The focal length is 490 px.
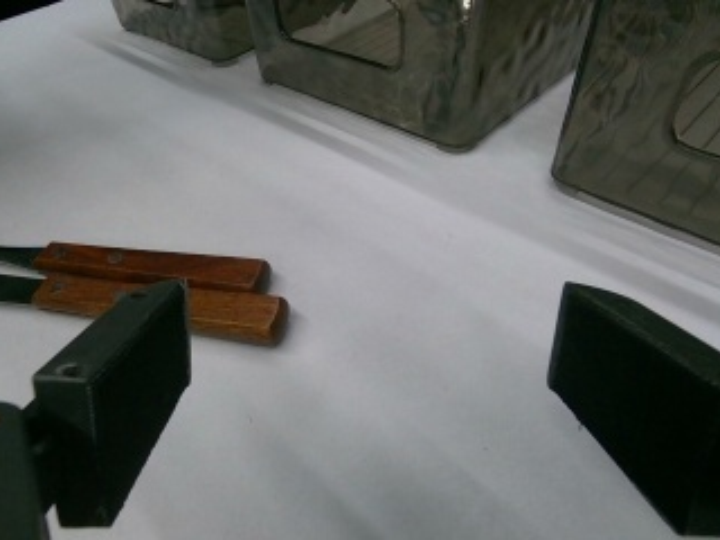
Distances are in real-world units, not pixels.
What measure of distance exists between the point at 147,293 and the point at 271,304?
7.5 cm

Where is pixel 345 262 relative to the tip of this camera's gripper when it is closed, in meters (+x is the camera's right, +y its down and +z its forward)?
(-0.006, -0.009, 0.071)

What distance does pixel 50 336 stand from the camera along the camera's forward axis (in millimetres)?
169

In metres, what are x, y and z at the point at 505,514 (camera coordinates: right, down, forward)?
(0.035, 0.059, 0.121)

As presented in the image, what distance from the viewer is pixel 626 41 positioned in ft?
0.511

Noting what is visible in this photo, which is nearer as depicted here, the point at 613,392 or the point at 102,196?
the point at 613,392

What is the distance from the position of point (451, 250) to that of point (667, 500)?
119 mm

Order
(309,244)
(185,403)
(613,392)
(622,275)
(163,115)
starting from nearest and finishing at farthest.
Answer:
(613,392) → (185,403) → (622,275) → (309,244) → (163,115)

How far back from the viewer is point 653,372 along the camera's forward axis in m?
0.073

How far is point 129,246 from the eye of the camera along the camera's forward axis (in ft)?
0.655

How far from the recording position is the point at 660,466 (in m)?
0.073

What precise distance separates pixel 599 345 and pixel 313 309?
10.2 centimetres

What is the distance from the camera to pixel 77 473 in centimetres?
6.1

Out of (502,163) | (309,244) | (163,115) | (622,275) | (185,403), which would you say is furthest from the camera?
(163,115)

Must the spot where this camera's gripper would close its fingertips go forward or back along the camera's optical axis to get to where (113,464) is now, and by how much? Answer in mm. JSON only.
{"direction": "back", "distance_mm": 48}

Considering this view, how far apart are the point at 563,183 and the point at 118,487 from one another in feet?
0.621

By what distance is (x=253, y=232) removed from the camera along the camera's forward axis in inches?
7.84

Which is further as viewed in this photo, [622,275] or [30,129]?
[30,129]

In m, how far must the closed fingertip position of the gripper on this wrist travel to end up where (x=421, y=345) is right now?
0.051

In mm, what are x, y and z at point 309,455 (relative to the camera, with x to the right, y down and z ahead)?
(-14, 51, 134)

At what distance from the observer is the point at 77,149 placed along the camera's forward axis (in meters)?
0.260

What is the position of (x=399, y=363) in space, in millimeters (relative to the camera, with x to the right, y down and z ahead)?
(12, 29, 153)

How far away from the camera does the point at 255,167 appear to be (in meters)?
0.232

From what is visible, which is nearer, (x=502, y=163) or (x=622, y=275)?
(x=622, y=275)

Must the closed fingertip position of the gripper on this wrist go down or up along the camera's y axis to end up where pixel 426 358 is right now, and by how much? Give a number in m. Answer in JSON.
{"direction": "down", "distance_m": 0.021}

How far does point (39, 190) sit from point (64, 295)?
9.9cm

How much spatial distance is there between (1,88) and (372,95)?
28.4 centimetres
